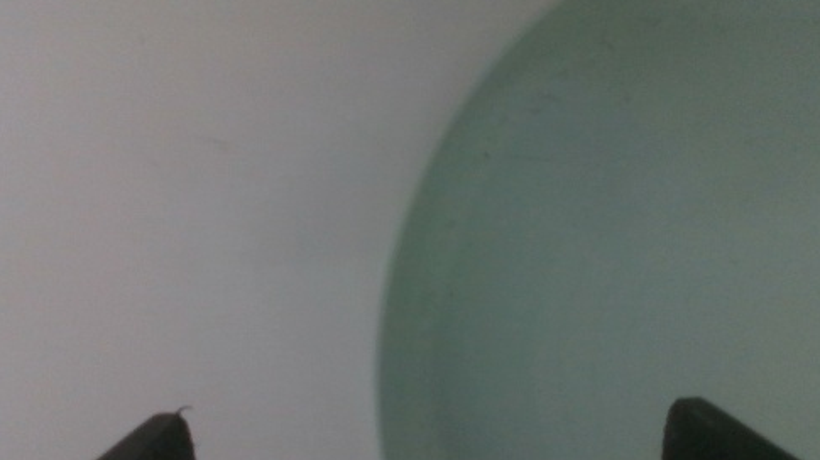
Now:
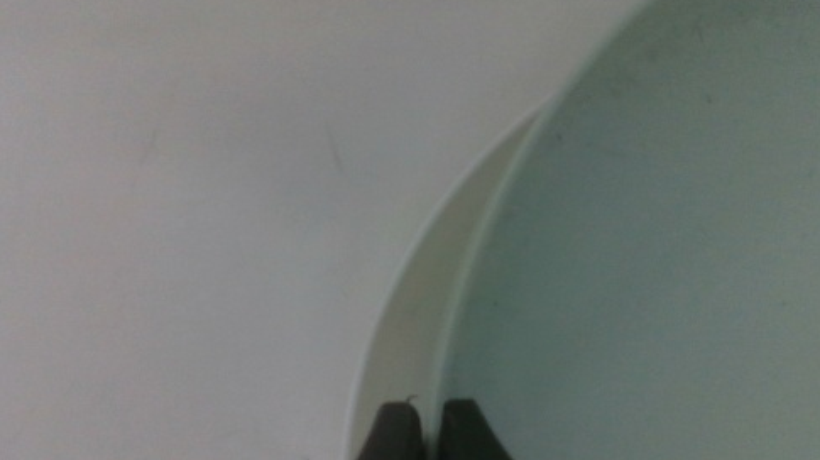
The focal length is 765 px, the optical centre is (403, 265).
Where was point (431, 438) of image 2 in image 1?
on the gripper
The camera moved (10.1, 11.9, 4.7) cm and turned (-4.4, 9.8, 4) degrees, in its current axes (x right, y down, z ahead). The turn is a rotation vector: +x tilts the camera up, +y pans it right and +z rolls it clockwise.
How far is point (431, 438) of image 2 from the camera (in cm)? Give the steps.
In image 1: it moves with the camera, so can't triangulate
Depth ≈ 11.7 cm
